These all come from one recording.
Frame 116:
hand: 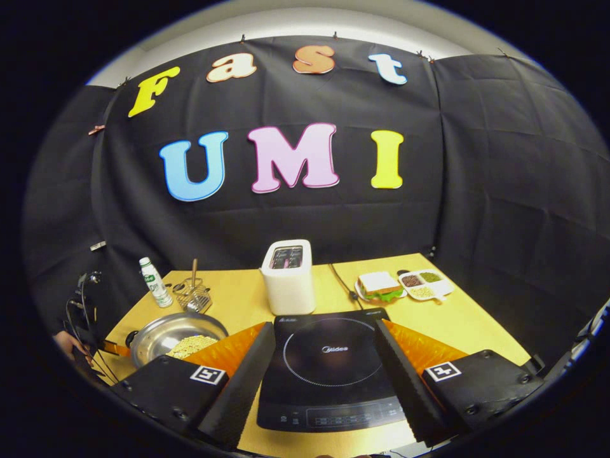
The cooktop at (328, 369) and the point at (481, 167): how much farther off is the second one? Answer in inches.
13.4
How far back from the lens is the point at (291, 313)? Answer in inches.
20.6
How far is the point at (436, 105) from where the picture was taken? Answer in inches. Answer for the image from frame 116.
29.2
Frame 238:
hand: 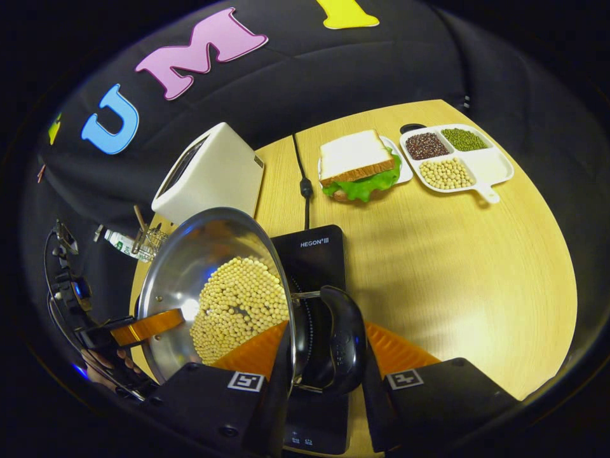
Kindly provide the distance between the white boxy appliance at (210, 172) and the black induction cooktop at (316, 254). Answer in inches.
8.6
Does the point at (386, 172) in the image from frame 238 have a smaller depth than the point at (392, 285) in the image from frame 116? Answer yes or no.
yes
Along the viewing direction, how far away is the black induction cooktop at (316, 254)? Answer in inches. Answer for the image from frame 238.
8.1
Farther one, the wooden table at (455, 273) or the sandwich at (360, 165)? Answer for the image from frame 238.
sandwich
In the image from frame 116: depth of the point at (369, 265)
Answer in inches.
30.0
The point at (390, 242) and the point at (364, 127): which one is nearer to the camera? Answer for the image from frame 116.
point at (364, 127)
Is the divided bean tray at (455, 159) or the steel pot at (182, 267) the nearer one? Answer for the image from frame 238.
divided bean tray
